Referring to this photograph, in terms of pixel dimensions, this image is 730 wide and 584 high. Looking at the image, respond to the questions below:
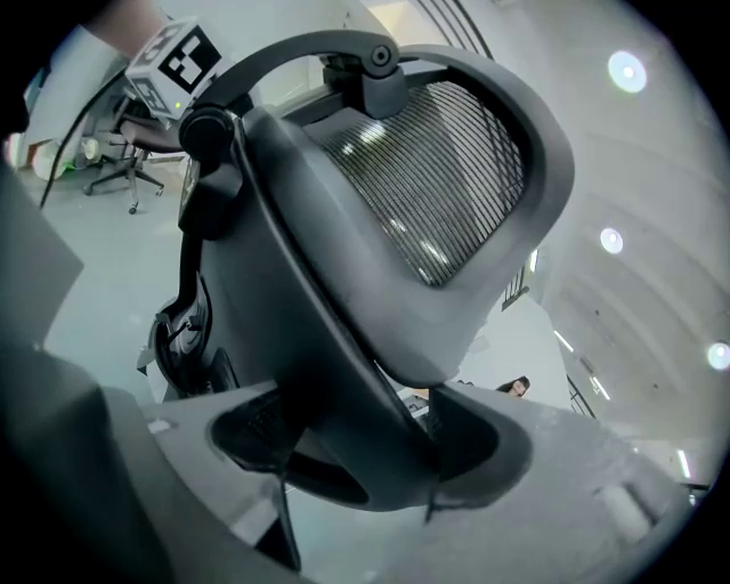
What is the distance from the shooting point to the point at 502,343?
3.158 m
